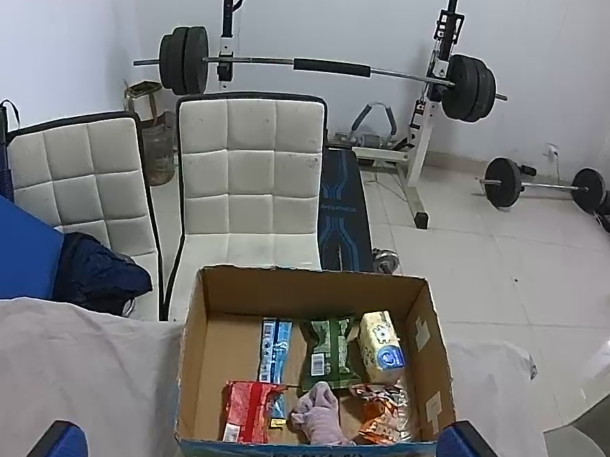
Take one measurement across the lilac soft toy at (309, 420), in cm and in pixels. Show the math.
True size ≈ 6.6 cm
Edge pixels: (292, 426), (339, 411)
Size in the image = √((339 - 292)² + (426 - 411)²) = 49 px
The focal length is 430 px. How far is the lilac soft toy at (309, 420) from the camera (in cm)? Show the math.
Depth = focal length × true size / size in the image = 430 × 6.6 / 49 = 57.9 cm
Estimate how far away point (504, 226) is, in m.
2.000
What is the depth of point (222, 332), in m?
0.661
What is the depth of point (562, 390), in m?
1.372
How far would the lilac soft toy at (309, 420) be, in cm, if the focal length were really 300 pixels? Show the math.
Depth = focal length × true size / size in the image = 300 × 6.6 / 49 = 40.4 cm
